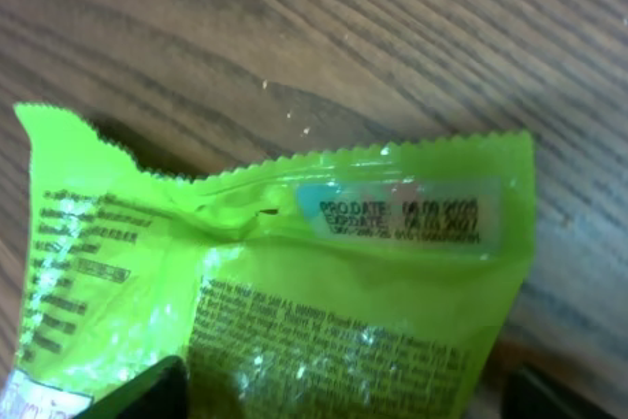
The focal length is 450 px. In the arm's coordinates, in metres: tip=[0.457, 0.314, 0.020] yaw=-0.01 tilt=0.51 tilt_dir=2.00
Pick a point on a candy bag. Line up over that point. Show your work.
Candy bag: at (318, 270)
Spot straight below the gripper: (342, 382)
Gap right in the picture ≈ -0.007 m
Gap up in the picture ≈ 0.024 m
Picture right, in the arm's axes = (cos(yaw), sin(yaw)) = (cos(-0.01), sin(-0.01)) = (1.000, -0.010)
Picture up, in the arm's axes = (-sin(yaw), cos(yaw)) = (0.010, 1.000)
Move = gap right · picture right + gap up · picture up = -0.007 · (1.000, -0.010) + 0.024 · (0.010, 1.000) = (-0.007, 0.024) m
Goal = tip + move = (0.457, 0.314) + (-0.007, 0.024) = (0.450, 0.338) m
Distance to move = √((-0.007)² + 0.024²) = 0.025 m
Lined up before the move (within 0.02 m)? 0.025 ≥ 0.02, so no
